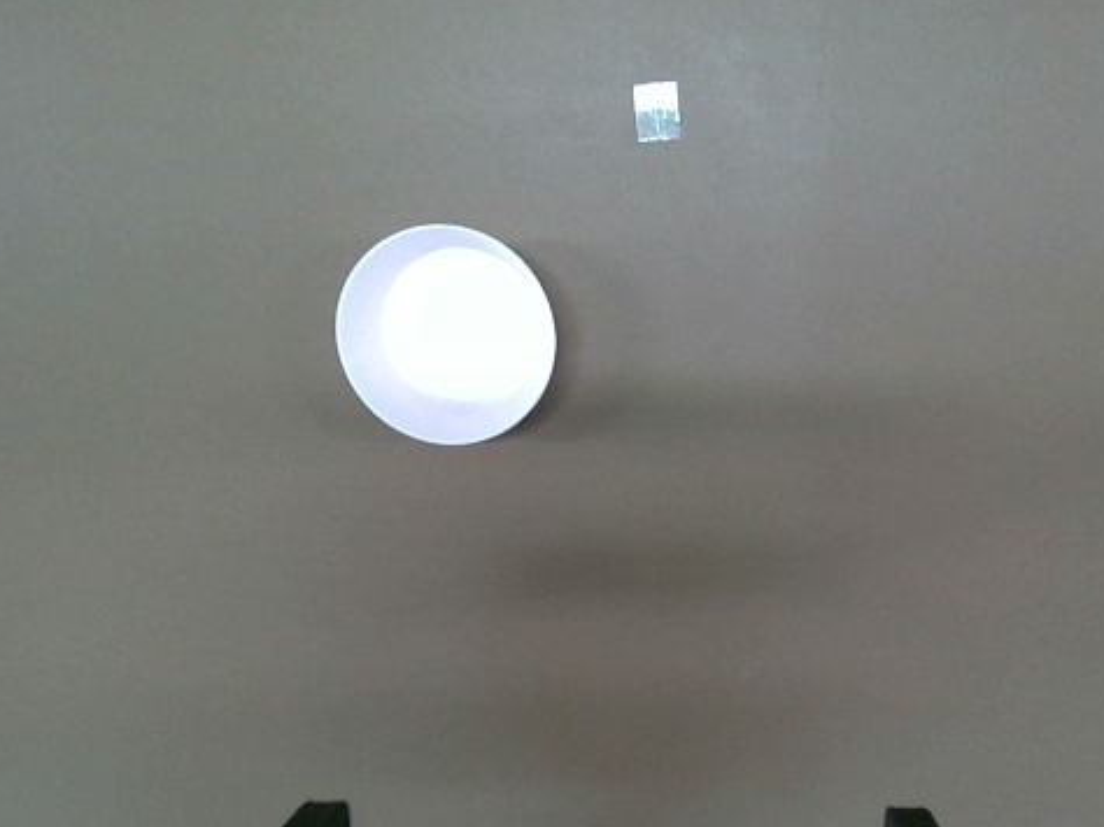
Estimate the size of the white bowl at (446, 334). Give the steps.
Real span ≈ 12.5 cm
Edges: (446, 224), (446, 443)
Apparent span = 443 − 224 = 219 px
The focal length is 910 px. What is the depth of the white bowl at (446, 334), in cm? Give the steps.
Depth = focal length × real span / apparent span = 910 × 12.5 / 219 = 51.9 cm
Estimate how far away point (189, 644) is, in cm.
59.3
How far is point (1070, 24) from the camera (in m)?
0.490
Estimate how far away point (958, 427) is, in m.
0.555
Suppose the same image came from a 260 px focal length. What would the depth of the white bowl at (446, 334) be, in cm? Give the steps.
Depth = focal length × real span / apparent span = 260 × 12.5 / 219 = 14.8 cm
